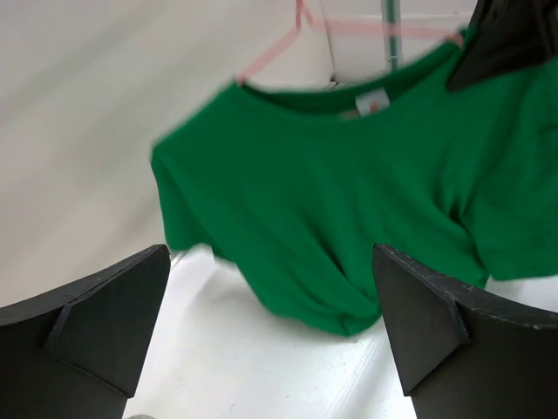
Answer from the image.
The point at (75, 17) is at a depth of 45.0cm.
The camera sees the point at (309, 222) at a depth of 42.5cm.
The distance from the camera to the point at (80, 372) is 8.6cm.
